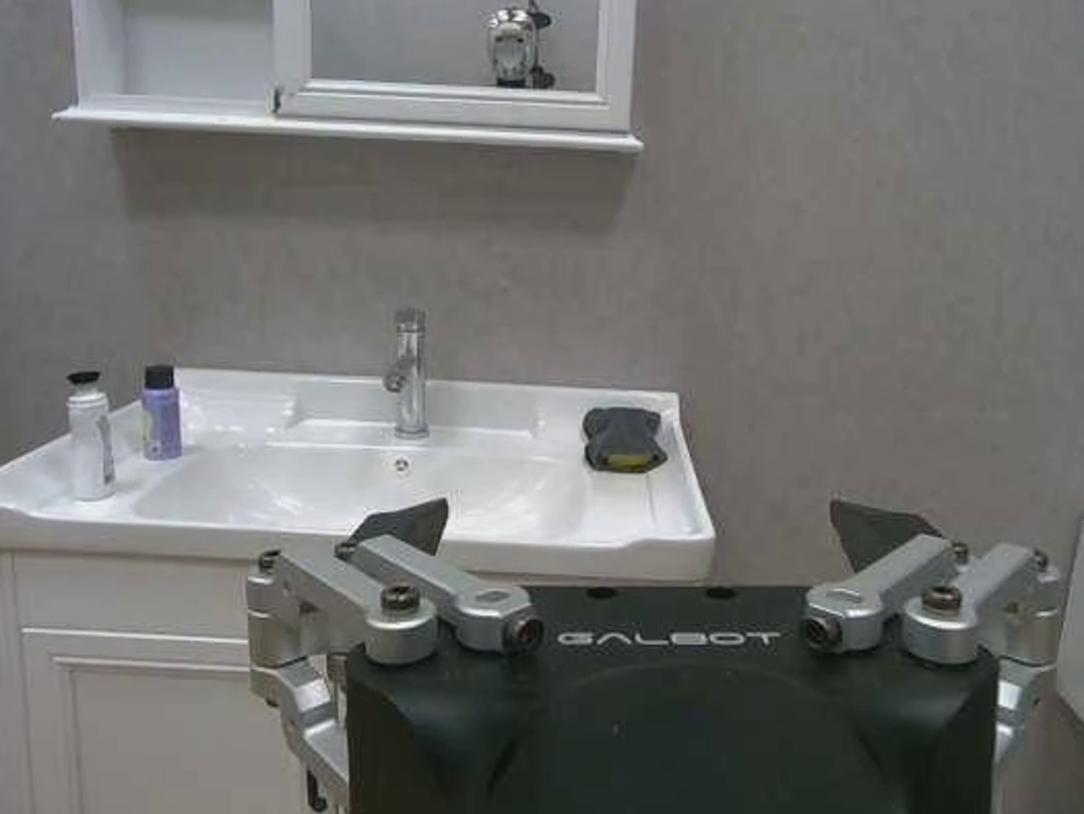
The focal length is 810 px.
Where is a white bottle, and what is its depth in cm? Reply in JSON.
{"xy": [89, 408], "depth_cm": 88.4}
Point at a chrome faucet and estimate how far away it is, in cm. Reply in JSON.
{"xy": [407, 377], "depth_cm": 115.2}
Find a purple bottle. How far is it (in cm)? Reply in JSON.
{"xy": [160, 377], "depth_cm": 102.5}
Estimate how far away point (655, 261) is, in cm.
118.5
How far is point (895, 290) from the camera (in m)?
1.18
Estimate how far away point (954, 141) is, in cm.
113.0
